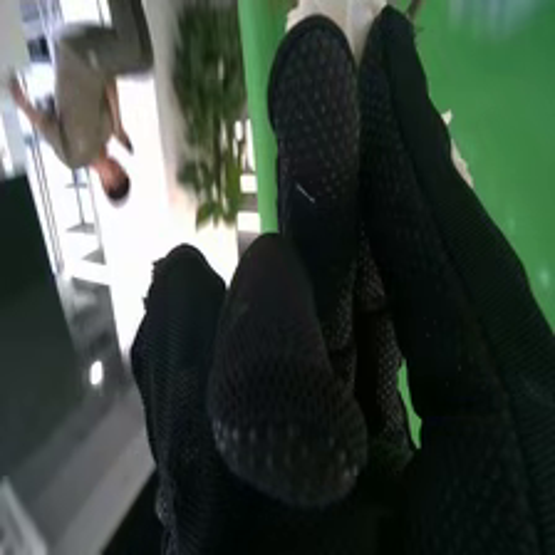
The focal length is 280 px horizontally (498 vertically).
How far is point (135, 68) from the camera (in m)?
2.092
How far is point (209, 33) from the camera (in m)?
2.551
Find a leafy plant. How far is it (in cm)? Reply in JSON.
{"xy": [209, 78], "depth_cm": 256.7}
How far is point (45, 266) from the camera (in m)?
0.656
